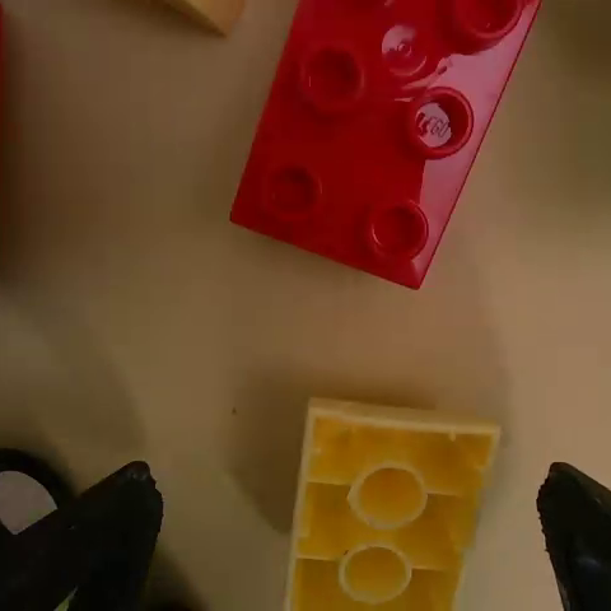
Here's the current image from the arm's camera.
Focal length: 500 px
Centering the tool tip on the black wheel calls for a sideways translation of 0.06 m left.
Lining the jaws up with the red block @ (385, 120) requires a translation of 0.01 m right and 0.07 m up.
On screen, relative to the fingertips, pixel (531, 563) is lower.
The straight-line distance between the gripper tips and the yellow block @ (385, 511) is 0.01 m.
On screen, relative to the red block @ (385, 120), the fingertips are lower.
